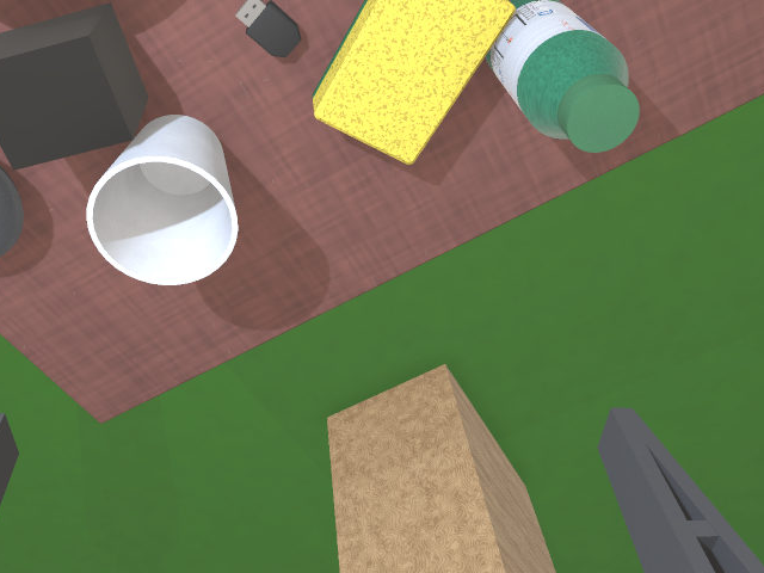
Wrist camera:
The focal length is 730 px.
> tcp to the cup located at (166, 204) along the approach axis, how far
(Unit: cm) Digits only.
28.3
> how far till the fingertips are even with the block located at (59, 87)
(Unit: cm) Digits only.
24.2
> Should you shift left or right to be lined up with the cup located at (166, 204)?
left
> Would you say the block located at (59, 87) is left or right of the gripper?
left
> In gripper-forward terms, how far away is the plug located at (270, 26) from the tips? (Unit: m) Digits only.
0.293
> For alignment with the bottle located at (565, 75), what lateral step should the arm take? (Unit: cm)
right 11.0
